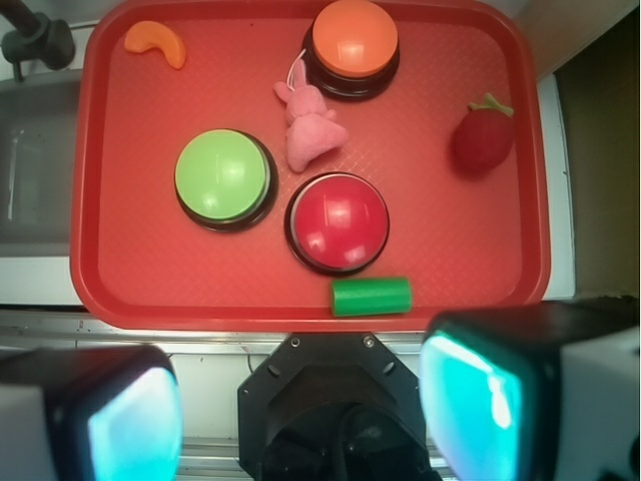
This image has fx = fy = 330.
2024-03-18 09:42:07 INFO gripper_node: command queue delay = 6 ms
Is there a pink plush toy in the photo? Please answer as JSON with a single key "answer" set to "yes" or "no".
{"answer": "yes"}
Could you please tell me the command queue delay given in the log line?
The command queue delay is 6 ms.
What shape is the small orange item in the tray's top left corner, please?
A curved crescent
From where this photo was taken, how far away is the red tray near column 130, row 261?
0.278 m.
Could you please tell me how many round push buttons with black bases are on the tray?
There are three round push buttons on the tray.
